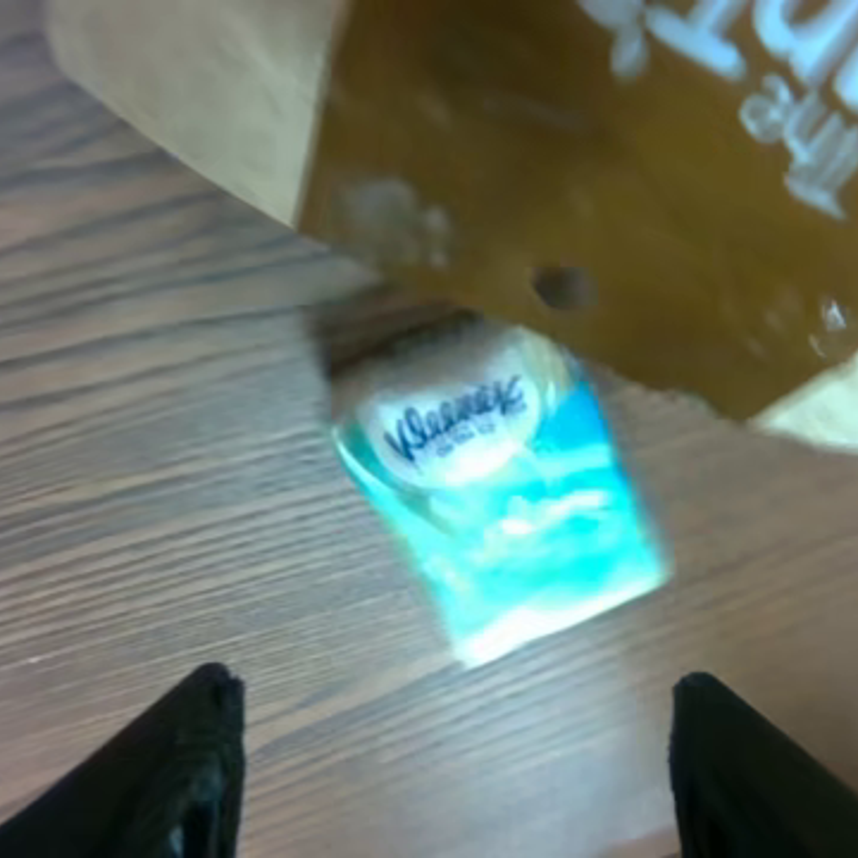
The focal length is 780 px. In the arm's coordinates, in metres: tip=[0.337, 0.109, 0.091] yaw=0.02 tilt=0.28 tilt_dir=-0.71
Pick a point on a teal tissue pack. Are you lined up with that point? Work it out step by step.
Teal tissue pack: pixel (475, 449)
Going straight down, the gripper lands at: (404, 405)
Error right in the image ≈ 0.013 m
Error up in the image ≈ -0.008 m
Image right, in the arm's axes = (cos(yaw), sin(yaw)) = (cos(0.02), sin(0.02)) = (1.000, 0.020)
Image up, in the arm's axes = (-sin(yaw), cos(yaw)) = (-0.020, 1.000)
Move = error right × image right + error up × image up = 0.013 × (1.000, 0.020) + (-0.008) × (-0.020, 1.000) = (0.013, -0.008) m
New position = tip + move = (0.337, 0.109) + (0.013, -0.008) = (0.350, 0.101) m
Length of the move = √(0.013² + (-0.008)²) = 0.015 m
Lined up (within 0.02 m)? 0.015 < 0.02, so yes
